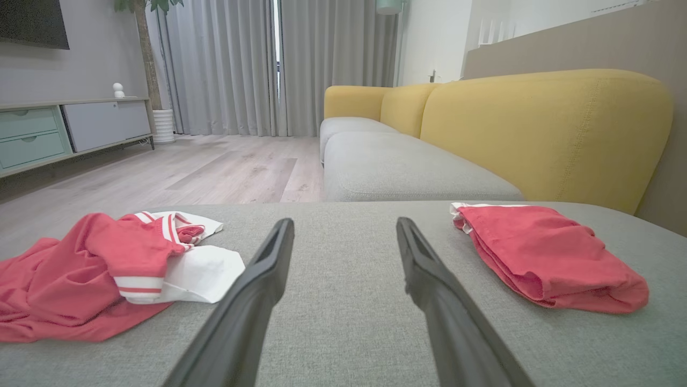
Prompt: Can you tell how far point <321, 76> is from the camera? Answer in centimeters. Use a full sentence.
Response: Point <321, 76> appears at a camera distance of 350.0 centimeters.

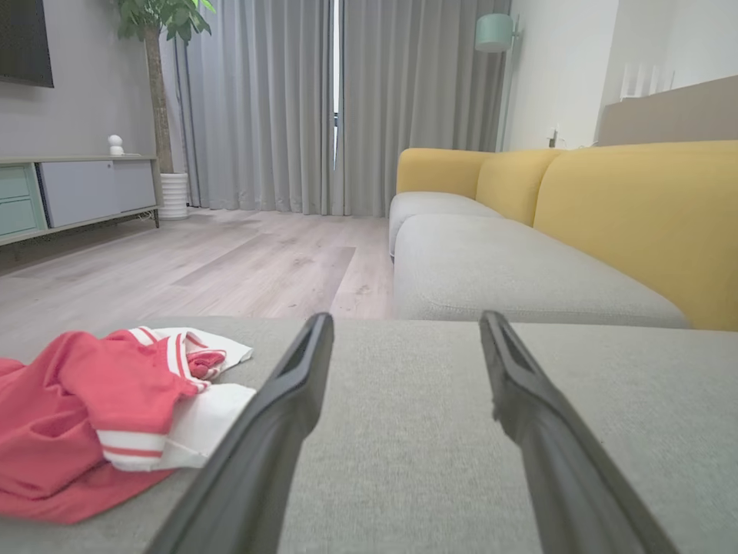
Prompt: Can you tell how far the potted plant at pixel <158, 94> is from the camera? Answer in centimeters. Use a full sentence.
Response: The potted plant at pixel <158, 94> appears at a camera distance of 302.1 centimeters.

